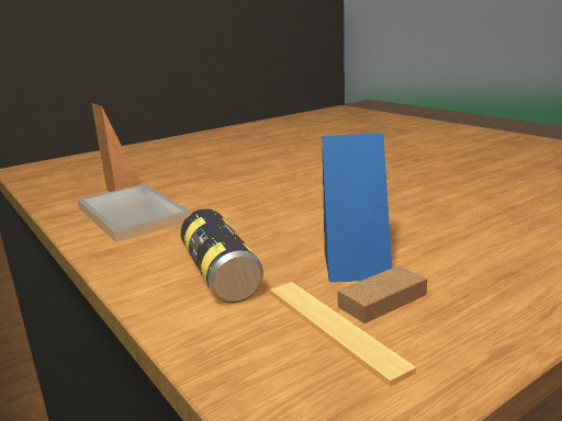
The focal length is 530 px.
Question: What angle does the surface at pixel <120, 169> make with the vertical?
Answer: 0°.

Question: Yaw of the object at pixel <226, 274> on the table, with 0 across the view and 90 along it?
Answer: 68°.

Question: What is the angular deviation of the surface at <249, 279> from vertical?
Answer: 0°.

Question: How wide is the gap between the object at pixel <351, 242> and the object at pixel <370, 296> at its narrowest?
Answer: 0.6 cm.

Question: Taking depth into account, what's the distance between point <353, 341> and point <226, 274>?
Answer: 13.1 cm.

